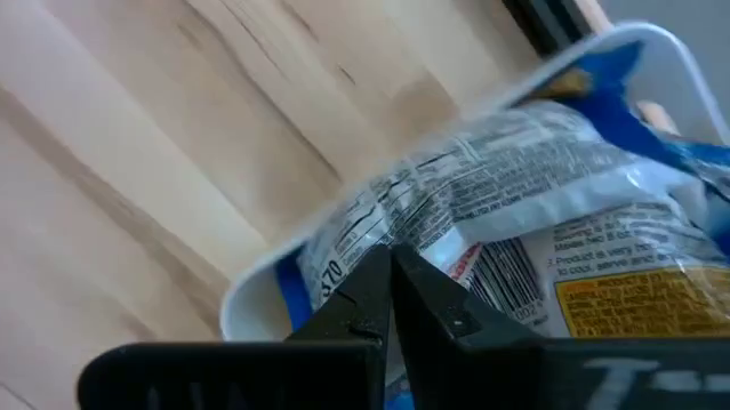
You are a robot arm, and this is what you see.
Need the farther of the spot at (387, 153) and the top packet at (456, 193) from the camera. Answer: The spot at (387, 153)
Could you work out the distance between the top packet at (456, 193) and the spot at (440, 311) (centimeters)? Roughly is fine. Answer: 5 cm
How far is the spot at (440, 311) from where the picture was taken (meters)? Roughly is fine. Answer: 0.07 m
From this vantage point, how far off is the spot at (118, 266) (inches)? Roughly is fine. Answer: 8 in
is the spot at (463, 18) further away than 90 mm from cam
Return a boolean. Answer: True
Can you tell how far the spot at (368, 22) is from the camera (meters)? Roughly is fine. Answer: 0.20 m
